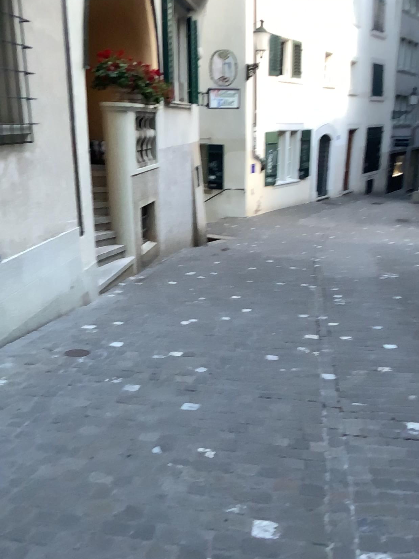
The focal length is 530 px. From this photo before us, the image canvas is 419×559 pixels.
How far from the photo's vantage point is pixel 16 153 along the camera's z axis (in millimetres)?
4079

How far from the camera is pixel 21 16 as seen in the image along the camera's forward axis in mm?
4227

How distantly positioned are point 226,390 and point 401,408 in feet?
3.50

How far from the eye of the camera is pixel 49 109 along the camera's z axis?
15.7ft

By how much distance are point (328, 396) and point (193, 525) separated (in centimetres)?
161

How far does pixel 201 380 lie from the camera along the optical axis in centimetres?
358

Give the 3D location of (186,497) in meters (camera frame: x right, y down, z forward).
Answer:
(-0.10, 0.90, 2.22)

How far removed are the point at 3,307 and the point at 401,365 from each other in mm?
2984

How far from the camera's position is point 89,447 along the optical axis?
261 centimetres

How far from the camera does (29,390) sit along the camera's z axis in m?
3.27

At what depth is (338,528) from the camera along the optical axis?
6.75 ft

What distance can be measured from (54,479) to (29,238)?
2.47 m

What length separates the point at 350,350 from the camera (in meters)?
4.34

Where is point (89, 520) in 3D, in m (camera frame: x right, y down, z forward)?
(-0.45, 0.91, 2.03)

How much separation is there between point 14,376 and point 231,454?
1.67 meters

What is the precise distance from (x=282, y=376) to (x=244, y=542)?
6.13 feet

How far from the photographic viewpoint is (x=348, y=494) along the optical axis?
229cm

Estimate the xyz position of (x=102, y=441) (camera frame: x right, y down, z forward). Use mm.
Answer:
(-530, 805, 2665)
